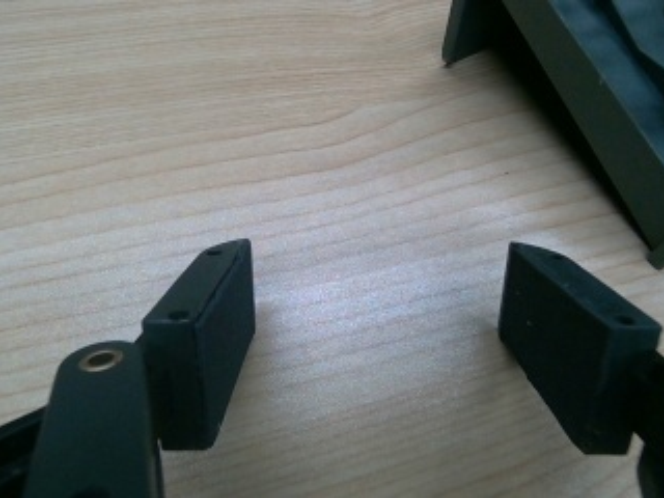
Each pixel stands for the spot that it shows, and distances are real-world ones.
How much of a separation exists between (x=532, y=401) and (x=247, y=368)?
6.5 cm

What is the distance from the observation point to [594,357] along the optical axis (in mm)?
65

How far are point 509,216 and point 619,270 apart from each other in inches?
1.21

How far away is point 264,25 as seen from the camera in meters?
0.165

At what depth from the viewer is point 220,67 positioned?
0.153 m

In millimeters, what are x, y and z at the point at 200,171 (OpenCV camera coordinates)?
(-38, -23, 131)

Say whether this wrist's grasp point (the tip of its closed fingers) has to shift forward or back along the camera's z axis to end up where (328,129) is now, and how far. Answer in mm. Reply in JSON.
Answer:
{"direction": "forward", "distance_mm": 27}

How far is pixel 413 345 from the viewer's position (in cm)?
10.6

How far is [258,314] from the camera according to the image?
4.33 inches

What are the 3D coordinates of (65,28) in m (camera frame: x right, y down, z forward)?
(-0.098, -0.081, 0.163)

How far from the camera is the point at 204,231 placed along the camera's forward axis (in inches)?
4.77

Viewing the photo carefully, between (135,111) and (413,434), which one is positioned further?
(135,111)

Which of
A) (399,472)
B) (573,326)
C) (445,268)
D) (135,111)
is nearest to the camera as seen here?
(573,326)

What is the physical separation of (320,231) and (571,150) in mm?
82

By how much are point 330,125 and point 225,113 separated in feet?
0.112

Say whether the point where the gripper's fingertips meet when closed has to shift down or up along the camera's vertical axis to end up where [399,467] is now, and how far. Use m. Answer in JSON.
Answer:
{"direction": "down", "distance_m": 0.039}

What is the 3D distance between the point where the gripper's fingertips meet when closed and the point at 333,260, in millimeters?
12

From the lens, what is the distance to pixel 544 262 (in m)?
0.081

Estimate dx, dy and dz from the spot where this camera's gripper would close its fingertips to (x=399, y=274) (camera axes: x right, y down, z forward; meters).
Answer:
(0.006, 0.000, 0.003)

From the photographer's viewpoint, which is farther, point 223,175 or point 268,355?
point 223,175

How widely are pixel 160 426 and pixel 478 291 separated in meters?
0.079

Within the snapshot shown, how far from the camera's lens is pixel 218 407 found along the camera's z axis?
0.236 ft

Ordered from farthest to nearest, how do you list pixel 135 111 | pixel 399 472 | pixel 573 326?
pixel 135 111
pixel 399 472
pixel 573 326

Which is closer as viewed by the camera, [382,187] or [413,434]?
[413,434]

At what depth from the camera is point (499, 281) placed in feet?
0.376

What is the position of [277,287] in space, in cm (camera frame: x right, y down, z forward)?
(-1.4, 1.0, 11.3)

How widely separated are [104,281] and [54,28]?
0.364 feet
